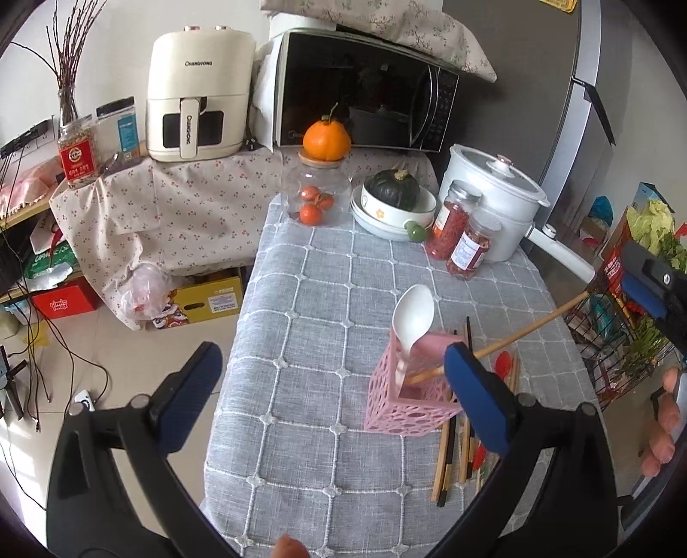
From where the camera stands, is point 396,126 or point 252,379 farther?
point 396,126

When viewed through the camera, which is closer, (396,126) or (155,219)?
(155,219)

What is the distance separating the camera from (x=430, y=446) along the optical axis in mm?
224

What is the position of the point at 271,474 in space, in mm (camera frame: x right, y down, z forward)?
(-56, 191, 188)

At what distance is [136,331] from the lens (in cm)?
57.6

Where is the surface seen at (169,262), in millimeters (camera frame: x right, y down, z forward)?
(-352, -17, 497)

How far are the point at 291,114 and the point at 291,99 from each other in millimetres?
31

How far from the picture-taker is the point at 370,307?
361 mm

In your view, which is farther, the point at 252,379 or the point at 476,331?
the point at 476,331

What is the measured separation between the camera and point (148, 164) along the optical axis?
0.413 metres

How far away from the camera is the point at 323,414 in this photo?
245 millimetres

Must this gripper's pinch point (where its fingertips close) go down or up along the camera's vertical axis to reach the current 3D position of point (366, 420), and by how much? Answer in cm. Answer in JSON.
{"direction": "down", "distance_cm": 11.9}

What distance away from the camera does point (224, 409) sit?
23.6cm

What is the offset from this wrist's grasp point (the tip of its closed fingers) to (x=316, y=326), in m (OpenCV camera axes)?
(-0.019, 0.035, 0.195)

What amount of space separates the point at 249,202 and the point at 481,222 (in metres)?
0.473

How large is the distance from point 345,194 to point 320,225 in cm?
9.0

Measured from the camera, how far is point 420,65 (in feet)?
1.419

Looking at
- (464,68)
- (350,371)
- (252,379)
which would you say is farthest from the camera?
(464,68)

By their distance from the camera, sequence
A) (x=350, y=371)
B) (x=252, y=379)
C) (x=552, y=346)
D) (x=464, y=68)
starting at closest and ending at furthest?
(x=252, y=379)
(x=350, y=371)
(x=552, y=346)
(x=464, y=68)

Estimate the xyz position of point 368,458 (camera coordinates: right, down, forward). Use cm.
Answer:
(3.6, 18.7, 21.3)

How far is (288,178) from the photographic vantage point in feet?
1.502

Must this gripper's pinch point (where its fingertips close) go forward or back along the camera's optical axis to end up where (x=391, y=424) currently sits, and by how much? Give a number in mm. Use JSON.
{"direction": "forward", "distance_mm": 82}

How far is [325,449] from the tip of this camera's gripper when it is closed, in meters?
0.165

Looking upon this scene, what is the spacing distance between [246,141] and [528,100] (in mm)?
755

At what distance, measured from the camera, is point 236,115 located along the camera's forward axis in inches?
17.77

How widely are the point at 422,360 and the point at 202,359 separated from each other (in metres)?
0.218

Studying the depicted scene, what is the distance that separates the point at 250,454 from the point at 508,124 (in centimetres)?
90.5
